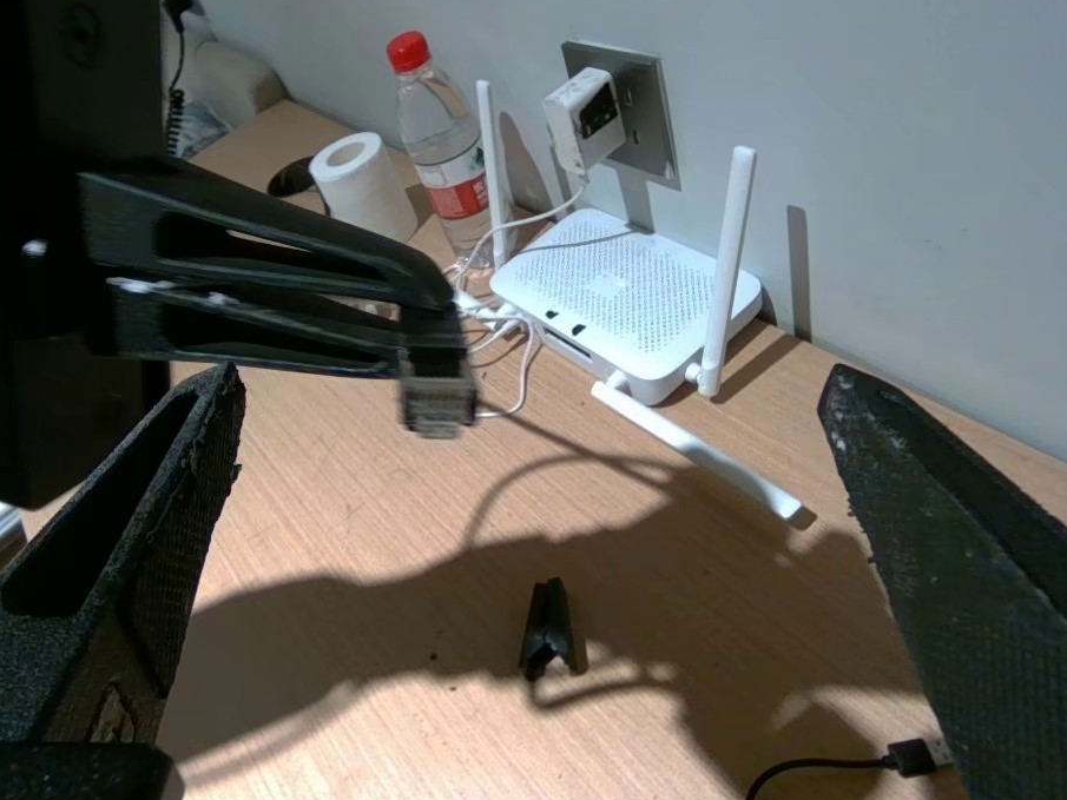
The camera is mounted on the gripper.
grip width for the white adapter at <583, 112>: 2 in.
